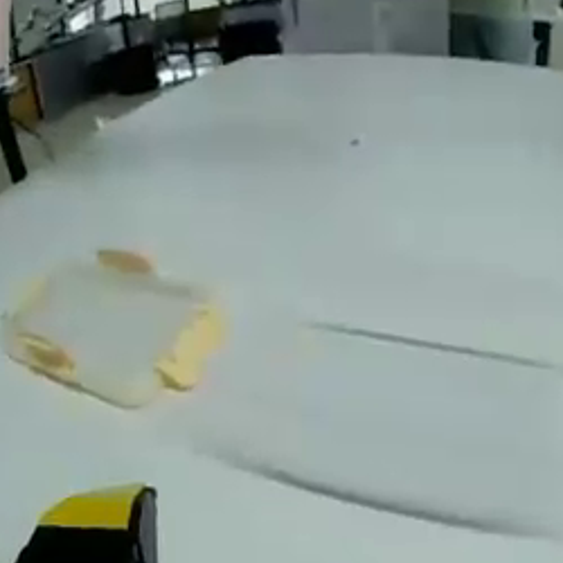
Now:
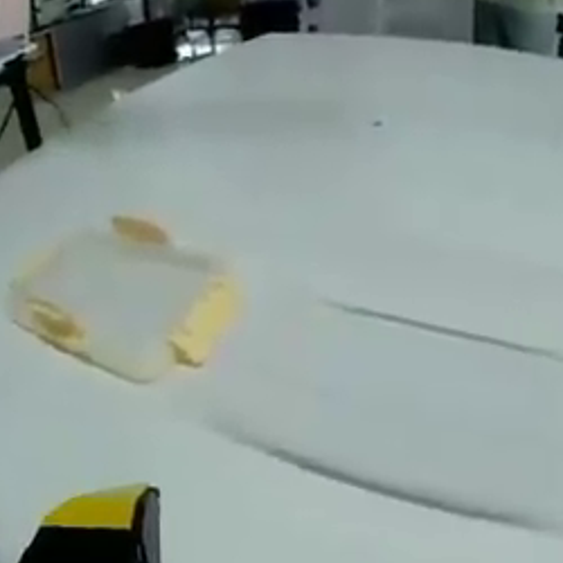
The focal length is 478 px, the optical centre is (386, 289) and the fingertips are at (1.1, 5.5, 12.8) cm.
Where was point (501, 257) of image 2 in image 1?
[482, 270]
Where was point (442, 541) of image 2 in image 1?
[438, 553]
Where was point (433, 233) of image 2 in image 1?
[414, 249]
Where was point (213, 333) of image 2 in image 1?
[200, 358]
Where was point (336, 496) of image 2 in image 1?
[331, 513]
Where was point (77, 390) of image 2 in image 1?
[68, 418]
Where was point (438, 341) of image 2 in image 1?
[423, 356]
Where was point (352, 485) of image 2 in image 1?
[347, 502]
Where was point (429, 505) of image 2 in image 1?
[426, 518]
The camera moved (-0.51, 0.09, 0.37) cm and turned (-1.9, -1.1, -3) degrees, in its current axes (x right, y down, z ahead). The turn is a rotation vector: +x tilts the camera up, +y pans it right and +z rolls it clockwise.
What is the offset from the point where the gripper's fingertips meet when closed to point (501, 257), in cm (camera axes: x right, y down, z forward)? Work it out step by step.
In image 1: (482, 270)
Lens distortion: small
Corrected for the turn = (482, 270) rotated by (1.9, 1.1, 3) degrees = (493, 259)
Shift in x = 493 - 501 = -8 px, too small to triangulate
Depth by eye ≈ 34.5 cm
Right of the camera = (x - centre x) * depth / focal length = (501 - 386) * 34.5 / 478 = 8.3 cm
Down from the camera = (y - centre y) * depth / focal length = (257 - 289) * 34.5 / 478 = -2.3 cm
Offset = (right, down, depth) - fingertips = (8.3, -2.3, 34.5) - (1.1, 5.5, 12.8) = (7.2, -7.8, 21.7) cm
Is that point where the fingertips would close? no
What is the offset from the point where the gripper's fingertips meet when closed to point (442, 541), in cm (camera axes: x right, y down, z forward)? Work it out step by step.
In image 1: (438, 553)
Lens distortion: too large to triangulate
Depth by eye ≈ 18.6 cm
Right of the camera ≈ 2.4 cm
Down from the camera ≈ 11.0 cm
Offset = (right, down, depth) - fingertips = (2.4, 11.0, 18.6) - (1.1, 5.5, 12.8) = (1.3, 5.5, 5.8) cm
Is that point where the fingertips would close? no
